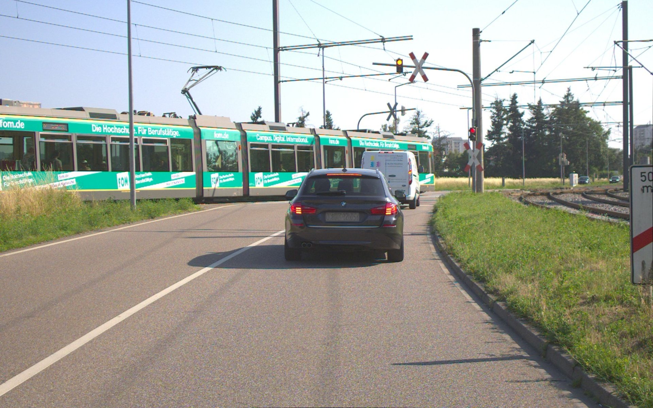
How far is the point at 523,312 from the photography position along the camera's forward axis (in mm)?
11307

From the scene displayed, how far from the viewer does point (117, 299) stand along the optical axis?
43.0 feet

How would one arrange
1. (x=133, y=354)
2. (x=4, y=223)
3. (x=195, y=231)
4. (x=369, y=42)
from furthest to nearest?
(x=369, y=42) > (x=195, y=231) > (x=4, y=223) > (x=133, y=354)

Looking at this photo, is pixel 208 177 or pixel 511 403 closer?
pixel 511 403

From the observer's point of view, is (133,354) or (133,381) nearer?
(133,381)

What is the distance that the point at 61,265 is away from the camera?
17.2 meters

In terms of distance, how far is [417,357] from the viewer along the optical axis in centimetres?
936

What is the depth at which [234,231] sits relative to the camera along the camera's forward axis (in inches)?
1000

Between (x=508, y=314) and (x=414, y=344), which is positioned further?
(x=508, y=314)

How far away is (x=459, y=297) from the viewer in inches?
532

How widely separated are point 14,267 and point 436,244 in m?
8.51

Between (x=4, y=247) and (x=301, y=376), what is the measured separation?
1281cm

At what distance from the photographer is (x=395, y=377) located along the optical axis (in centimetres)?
844

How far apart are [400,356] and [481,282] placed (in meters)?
5.42

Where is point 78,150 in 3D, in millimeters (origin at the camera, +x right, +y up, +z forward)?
(-8865, 1766, 42057)

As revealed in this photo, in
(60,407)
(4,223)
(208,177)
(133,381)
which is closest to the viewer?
(60,407)

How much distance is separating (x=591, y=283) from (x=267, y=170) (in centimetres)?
3784

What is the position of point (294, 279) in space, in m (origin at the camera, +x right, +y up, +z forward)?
(-0.40, -1.05, 15.37)

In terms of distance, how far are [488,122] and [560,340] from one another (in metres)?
42.6

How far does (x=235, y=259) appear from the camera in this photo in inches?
724

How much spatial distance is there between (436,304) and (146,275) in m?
4.80

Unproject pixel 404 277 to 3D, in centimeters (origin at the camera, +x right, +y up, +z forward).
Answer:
(110, -106, 1596)

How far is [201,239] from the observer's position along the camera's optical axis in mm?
23165
